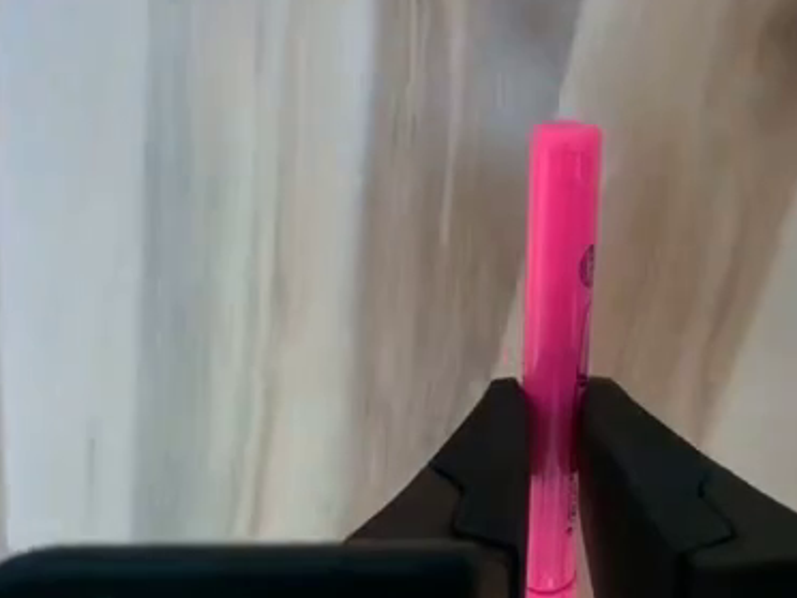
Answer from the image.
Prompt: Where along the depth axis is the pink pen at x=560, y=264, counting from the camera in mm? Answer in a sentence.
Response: The estimated depth of the pink pen at x=560, y=264 from the camera is 94 mm.

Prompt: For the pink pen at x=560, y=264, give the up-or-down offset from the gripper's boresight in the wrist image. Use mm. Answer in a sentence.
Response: Seen from the wrist camera, the pink pen at x=560, y=264 sits off the gripper axis vertically, at 27 mm up.

